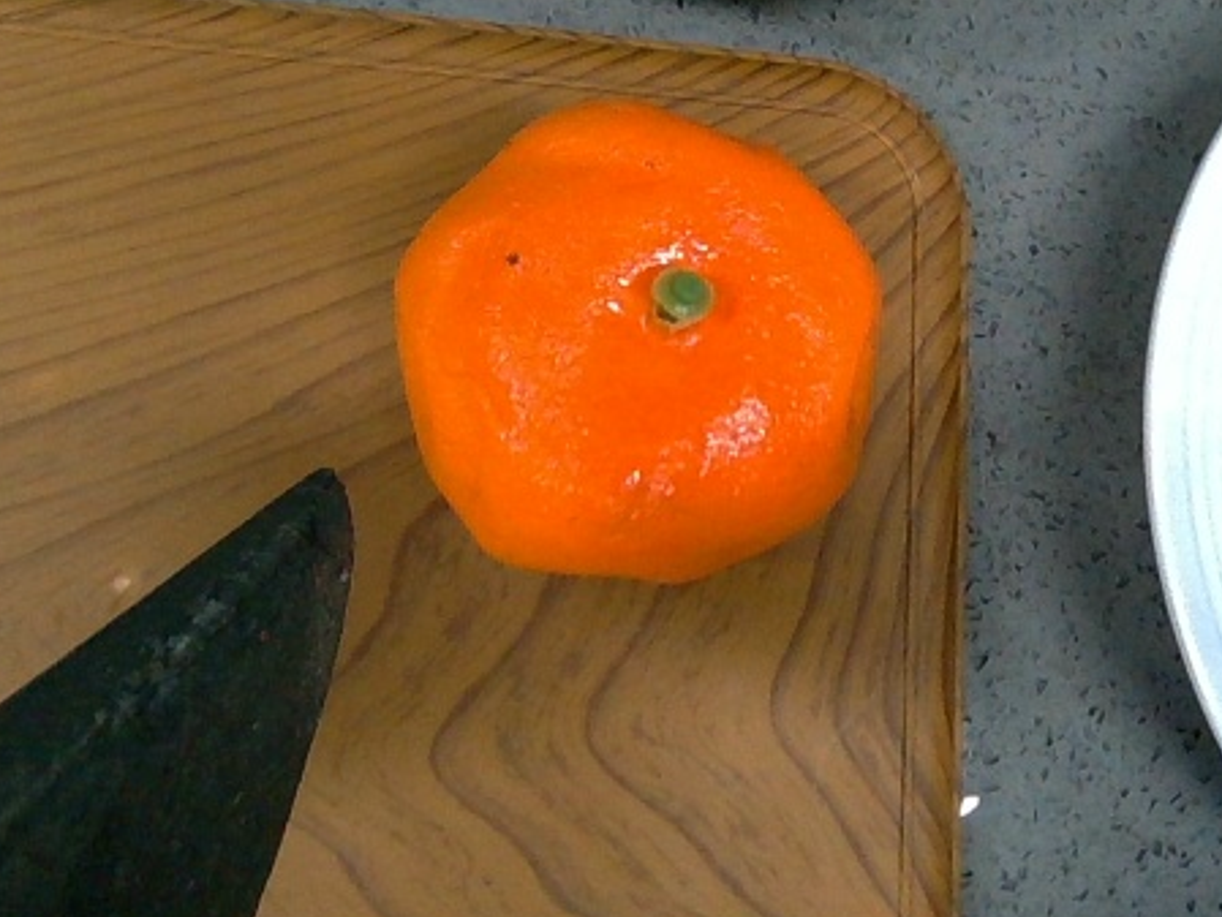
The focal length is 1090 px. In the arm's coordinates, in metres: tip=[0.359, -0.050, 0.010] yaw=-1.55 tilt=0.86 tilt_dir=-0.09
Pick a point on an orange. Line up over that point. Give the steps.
Orange: pixel (638, 344)
Spot straight below the gripper: (714, 569)
Offset right in the picture: about -0.012 m
Offset up in the picture: about 0.026 m
Picture right, in the arm's axes = (cos(yaw), sin(yaw)) = (cos(-1.55), sin(-1.55)) = (0.021, -1.000)
Picture up, in the arm's axes = (-sin(yaw), cos(yaw)) = (1.000, 0.021)
Move = offset right * picture right + offset up * picture up = -0.012 * (0.021, -1.000) + 0.026 * (1.000, 0.021) = (0.026, 0.013) m
Goal = tip + move = (0.359, -0.050) + (0.026, 0.013) = (0.385, -0.037) m
Distance to move = sqrt(0.026^2 + 0.013^2) = 0.029 m
Lined up already (within 0.02 m)? 0.029 >= 0.02, so no
